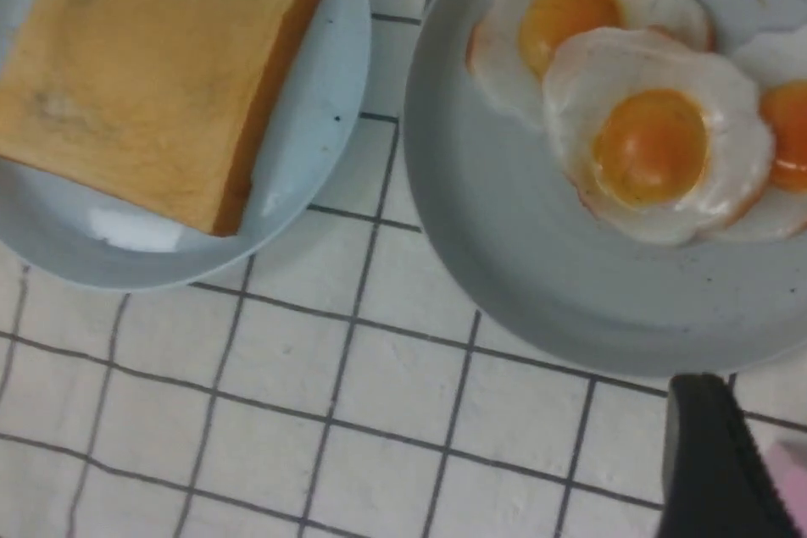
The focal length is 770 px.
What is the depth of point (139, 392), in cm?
31.3
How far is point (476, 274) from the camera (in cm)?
28.2
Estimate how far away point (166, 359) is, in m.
0.311
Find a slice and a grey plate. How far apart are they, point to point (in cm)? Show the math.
Slice: at (130, 104), depth ~ 30.1 cm
Grey plate: at (635, 307), depth ~ 28.2 cm
Gap in the image plane ~ 20.9 cm
Depth gap = 30.1 - 28.2 = 1.9 cm
Straight-line distance = sqrt(gap in the image plane**2 + depth gap**2) = sqrt(20.9**2 + 1.9**2) = 21.0 cm
